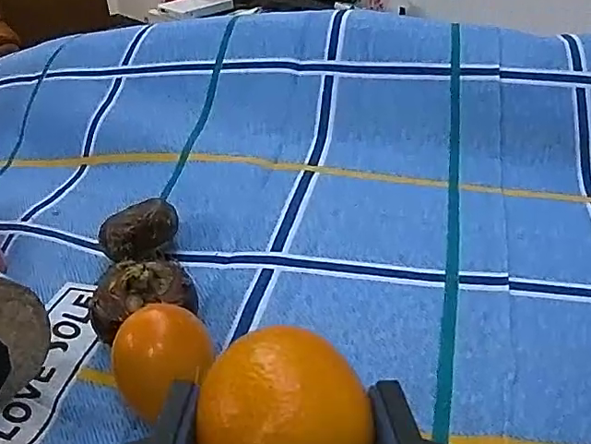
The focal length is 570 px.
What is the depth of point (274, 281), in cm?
23.7
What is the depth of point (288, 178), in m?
0.302
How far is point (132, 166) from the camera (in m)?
0.338
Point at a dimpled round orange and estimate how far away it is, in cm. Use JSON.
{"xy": [286, 438], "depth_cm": 9.7}
